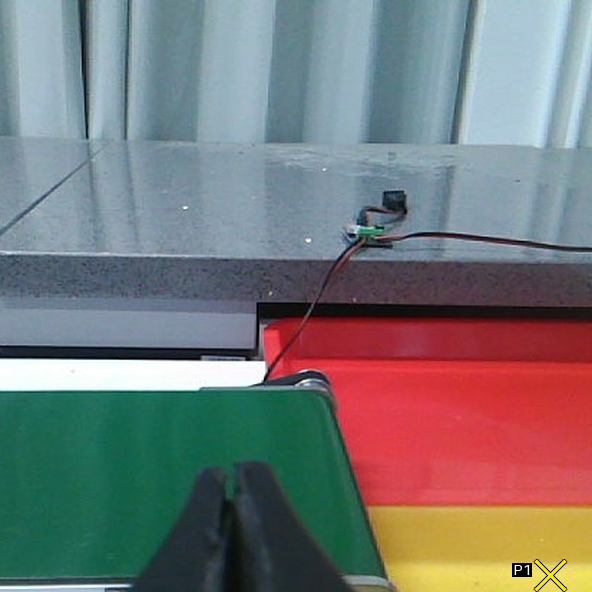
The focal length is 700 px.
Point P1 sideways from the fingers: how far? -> 16 cm right.
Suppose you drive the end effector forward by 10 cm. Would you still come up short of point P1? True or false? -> True.
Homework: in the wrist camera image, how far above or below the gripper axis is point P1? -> 18 cm down.
